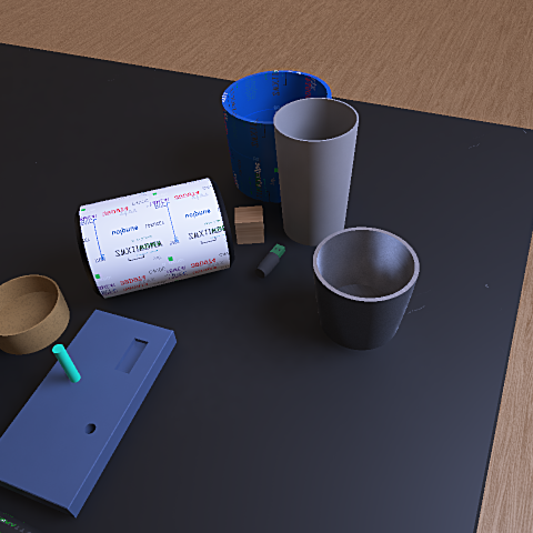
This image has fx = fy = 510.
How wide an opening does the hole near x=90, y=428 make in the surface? 0.7 cm
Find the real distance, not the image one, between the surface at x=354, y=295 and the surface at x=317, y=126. 14.4 cm
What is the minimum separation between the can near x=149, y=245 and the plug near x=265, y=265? 1.9 cm
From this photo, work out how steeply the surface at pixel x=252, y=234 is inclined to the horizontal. 90°
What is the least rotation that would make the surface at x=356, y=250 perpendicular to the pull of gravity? 85°
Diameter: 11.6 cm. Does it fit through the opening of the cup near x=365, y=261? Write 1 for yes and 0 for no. 0
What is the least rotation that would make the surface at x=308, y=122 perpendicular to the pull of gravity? 88°
